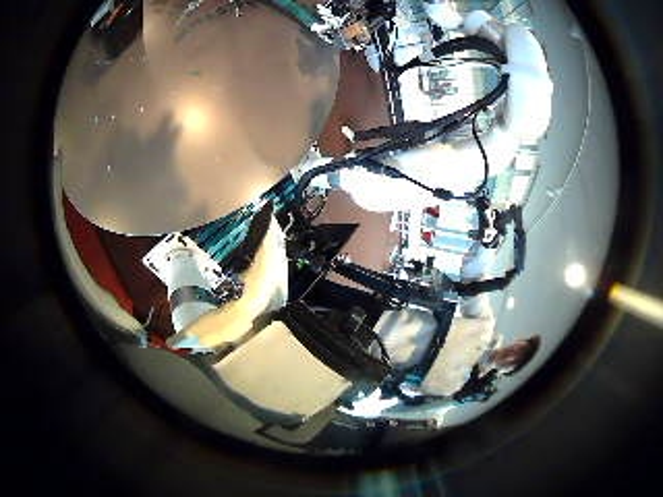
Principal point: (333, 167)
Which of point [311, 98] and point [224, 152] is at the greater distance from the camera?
point [311, 98]
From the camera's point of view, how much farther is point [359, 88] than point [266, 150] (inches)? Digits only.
67.9
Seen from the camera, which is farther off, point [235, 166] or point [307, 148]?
point [307, 148]
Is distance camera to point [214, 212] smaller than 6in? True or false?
False
